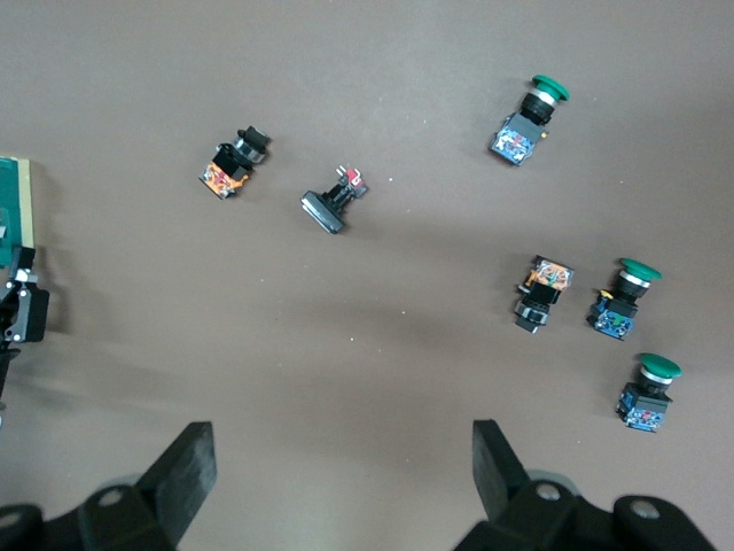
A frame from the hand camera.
Prompt: Which is closest to the camera between pixel <535, 297> and pixel <226, 533>? Reply in plain English.
Response: Of pixel <535, 297> and pixel <226, 533>, nearest the camera position is pixel <535, 297>.

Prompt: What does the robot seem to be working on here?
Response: It looks like it's picking up or sorting small electrical parts scattered on a flat surface.

Prompt: What's the range from the camera to the green buttons at <629, 301> (meters)? Reply in plain English.
Response: The scene depth at the green buttons at <629, 301> is 0.45 m.

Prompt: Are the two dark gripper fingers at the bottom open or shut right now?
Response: Open, nothing between them

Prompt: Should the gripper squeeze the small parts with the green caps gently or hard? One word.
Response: Gently

Prompt: For pixel <564, 43> and pixel <529, 402>, which is farther from the camera? Reply in plain English.
Response: Between pixel <564, 43> and pixel <529, 402>, the more distant from the lens is pixel <529, 402>.

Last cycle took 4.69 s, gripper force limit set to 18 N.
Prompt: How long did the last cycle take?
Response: The last cycle took 4.69 s.

